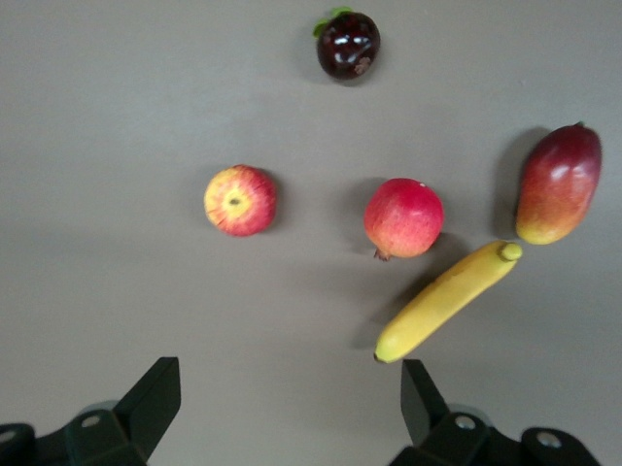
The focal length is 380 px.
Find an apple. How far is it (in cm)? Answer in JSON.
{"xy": [240, 193], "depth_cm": 36.3}
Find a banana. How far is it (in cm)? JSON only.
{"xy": [459, 285], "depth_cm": 39.5}
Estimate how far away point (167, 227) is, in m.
0.440
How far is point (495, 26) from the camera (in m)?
0.379
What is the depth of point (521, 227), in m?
0.388
